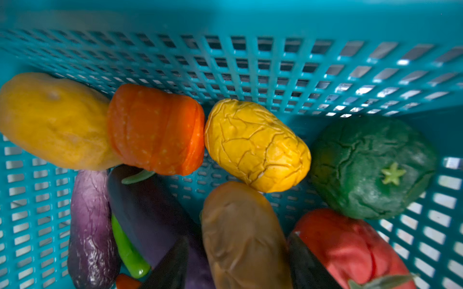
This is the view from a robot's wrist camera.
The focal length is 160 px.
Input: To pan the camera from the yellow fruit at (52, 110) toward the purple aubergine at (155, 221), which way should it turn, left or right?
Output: right
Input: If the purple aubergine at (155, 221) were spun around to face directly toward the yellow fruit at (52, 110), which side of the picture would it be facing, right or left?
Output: left
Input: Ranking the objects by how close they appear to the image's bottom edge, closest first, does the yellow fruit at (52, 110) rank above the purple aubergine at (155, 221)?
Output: no
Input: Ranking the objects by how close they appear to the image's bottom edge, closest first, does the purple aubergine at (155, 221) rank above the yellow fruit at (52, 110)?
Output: yes
